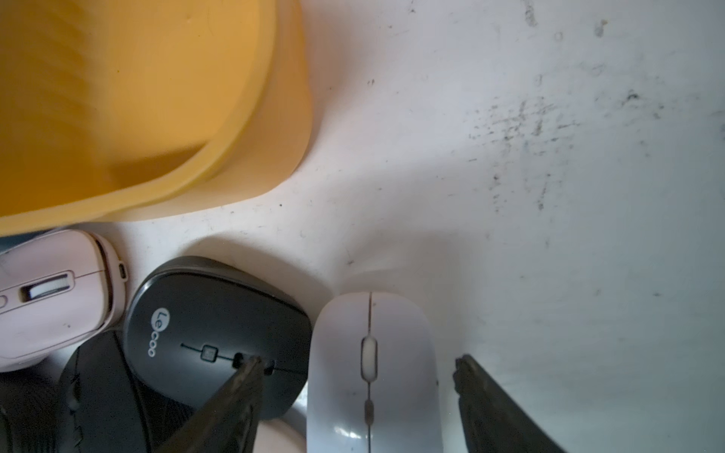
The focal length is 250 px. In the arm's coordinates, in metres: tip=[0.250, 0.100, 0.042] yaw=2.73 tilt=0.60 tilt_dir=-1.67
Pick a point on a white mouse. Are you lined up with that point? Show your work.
White mouse: pixel (61, 272)
Spot straight below the gripper: (375, 339)
Offset right in the image ~ -0.157 m
Offset up in the image ~ 0.029 m
Image right, in the arm's axes = (cos(yaw), sin(yaw)) = (cos(2.73), sin(2.73)) = (-0.916, 0.400)
Image up, in the arm's axes = (-sin(yaw), cos(yaw)) = (-0.400, -0.916)
Move = offset right * image right + offset up * image up = -0.157 * (-0.916, 0.400) + 0.029 * (-0.400, -0.916) = (0.132, -0.089) m
Goal = tip + move = (0.250, 0.100) + (0.132, -0.089) = (0.382, 0.011) m
Distance to move = sqrt(0.132**2 + (-0.089)**2) = 0.159 m
Lined up (within 0.02 m)? 0.159 >= 0.02, so no
